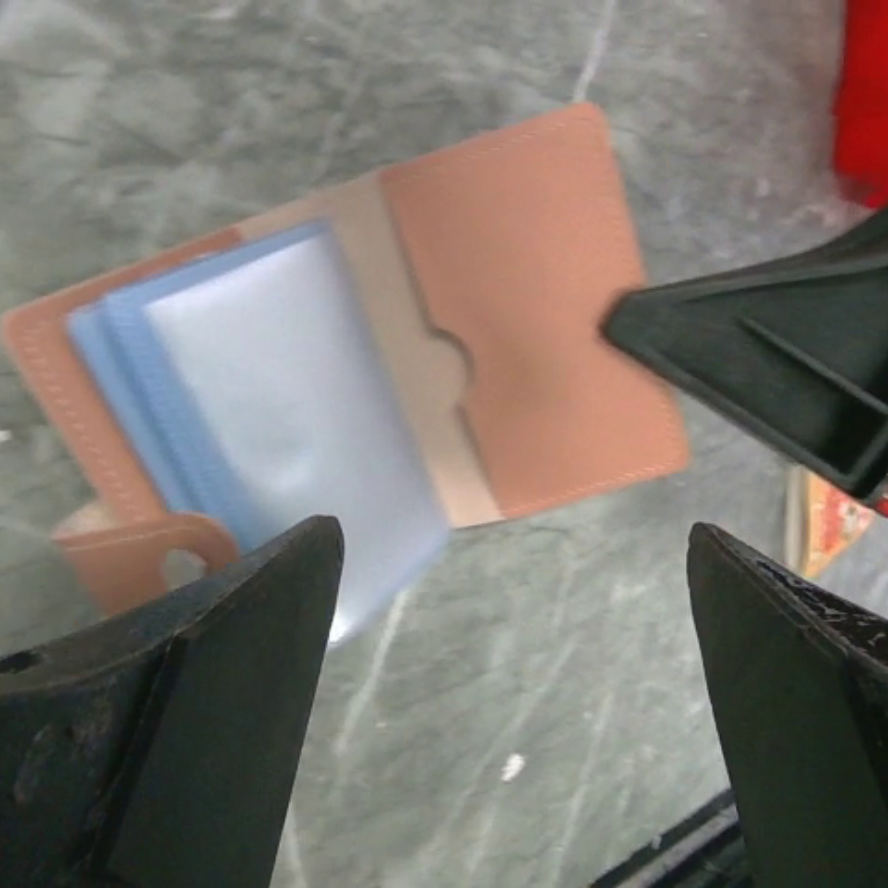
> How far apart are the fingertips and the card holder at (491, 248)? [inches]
3.2 inches
